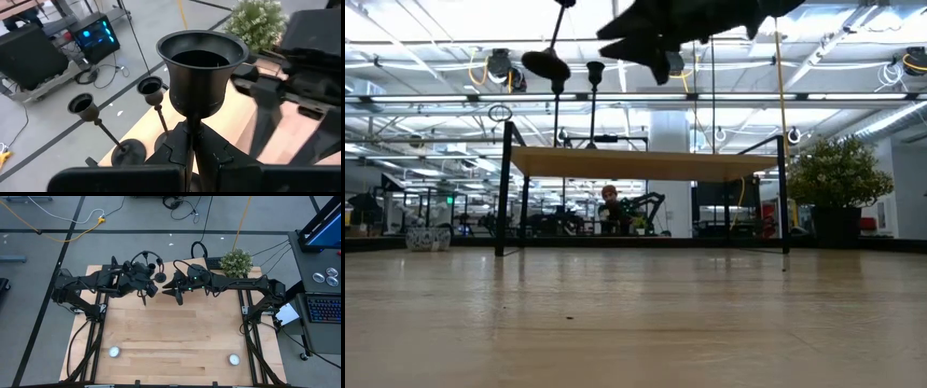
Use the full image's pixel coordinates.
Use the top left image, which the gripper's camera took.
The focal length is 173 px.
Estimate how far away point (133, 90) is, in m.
1.90
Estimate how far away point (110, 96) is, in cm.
190.4
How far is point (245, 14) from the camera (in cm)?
51.0
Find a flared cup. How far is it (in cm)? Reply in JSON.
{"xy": [202, 72], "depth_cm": 6.7}
